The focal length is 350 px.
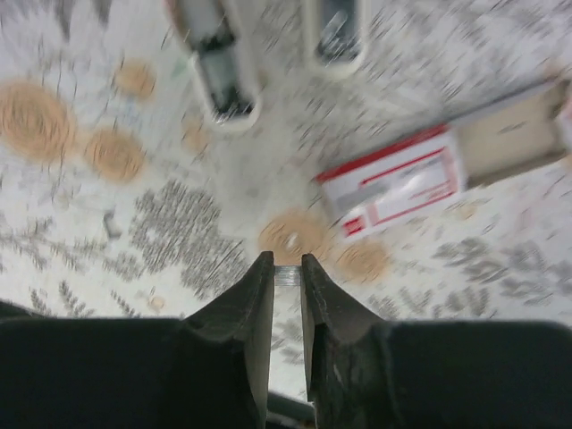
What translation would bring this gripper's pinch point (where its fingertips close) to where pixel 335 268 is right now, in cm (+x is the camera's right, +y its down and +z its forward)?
(2.8, 1.1, 5.7)

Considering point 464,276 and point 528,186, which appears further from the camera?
point 464,276

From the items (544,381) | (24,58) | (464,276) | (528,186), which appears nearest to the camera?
(544,381)

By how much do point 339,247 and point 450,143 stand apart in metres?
0.079

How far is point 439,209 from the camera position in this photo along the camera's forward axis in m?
0.194

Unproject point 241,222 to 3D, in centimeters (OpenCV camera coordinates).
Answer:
(-2.6, 0.2, 19.4)

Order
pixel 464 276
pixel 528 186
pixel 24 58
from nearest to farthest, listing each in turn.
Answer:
pixel 24 58 < pixel 528 186 < pixel 464 276

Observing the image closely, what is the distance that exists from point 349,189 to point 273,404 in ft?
0.572

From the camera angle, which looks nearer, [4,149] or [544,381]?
[544,381]

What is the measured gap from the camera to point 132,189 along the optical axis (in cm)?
18.6

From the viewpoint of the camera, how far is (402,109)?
0.570ft

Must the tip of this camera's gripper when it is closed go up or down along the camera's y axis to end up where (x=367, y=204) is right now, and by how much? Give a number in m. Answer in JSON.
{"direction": "up", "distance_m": 0.026}

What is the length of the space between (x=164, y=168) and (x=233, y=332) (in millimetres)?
135

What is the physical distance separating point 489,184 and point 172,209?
0.172 metres

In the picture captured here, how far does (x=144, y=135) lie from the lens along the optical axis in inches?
6.91

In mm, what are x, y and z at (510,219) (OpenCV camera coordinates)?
(126, 1, 197)

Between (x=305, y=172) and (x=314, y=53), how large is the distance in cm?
5.8

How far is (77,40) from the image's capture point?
0.522 feet

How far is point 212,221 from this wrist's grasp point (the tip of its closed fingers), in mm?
63

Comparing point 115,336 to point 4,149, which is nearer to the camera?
point 115,336

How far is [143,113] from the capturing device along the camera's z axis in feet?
0.563

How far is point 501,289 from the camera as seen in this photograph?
0.704 ft

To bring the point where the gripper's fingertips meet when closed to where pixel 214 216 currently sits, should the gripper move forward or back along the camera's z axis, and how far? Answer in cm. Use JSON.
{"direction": "forward", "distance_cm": 4.3}

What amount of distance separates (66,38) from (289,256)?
15.2cm

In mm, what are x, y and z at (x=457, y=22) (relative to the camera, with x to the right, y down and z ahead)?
(78, -90, 160)

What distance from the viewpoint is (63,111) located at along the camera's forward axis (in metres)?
0.170

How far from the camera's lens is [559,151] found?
7.17 inches
